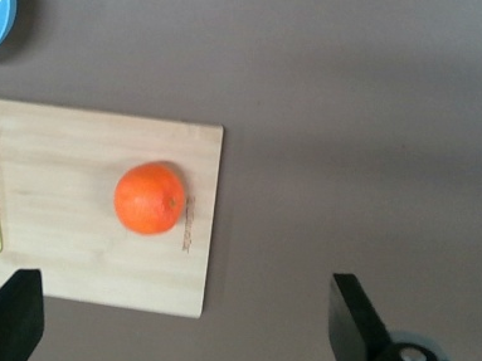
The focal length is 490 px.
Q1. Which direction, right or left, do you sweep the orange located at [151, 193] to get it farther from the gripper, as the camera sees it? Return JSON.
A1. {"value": "left"}

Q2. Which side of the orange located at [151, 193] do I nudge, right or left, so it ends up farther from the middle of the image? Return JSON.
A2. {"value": "right"}

